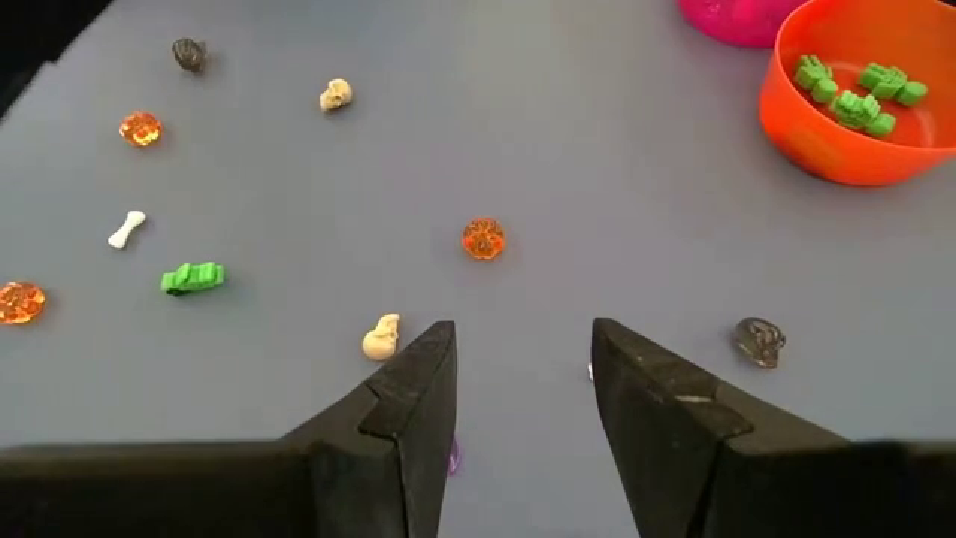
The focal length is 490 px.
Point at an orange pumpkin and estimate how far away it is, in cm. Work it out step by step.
Pixel: (484, 238)
Edges: (460, 239), (504, 239)
Size in the image = 504 - 460 = 44 px
Actual size: about 2.4 cm
Depth = focal length * actual size / size in the image = 490 * 2.4 / 44 = 26.7 cm
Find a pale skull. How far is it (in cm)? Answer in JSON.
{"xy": [383, 336], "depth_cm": 24.0}
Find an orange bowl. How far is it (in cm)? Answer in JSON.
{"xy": [852, 90], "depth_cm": 30.0}
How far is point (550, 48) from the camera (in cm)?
33.6
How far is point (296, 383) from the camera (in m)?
0.243
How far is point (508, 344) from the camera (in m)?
0.246
